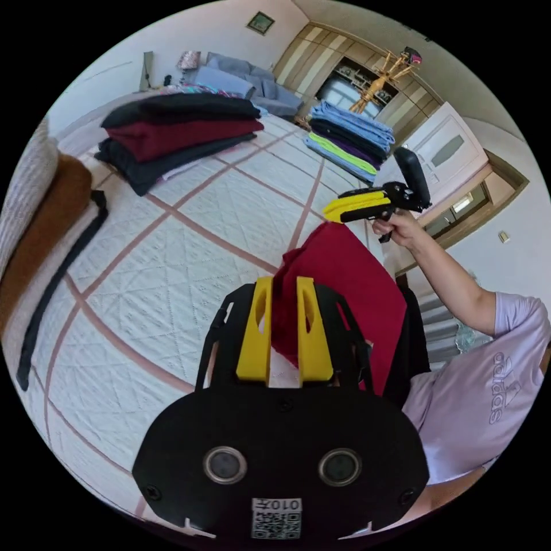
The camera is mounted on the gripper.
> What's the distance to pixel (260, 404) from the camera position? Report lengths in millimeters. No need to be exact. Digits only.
46
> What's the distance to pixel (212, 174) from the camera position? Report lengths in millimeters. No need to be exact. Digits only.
262
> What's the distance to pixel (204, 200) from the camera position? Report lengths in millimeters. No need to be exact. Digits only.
231
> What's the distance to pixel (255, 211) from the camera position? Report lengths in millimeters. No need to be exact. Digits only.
264
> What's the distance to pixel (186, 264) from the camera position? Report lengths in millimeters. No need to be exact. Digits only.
183
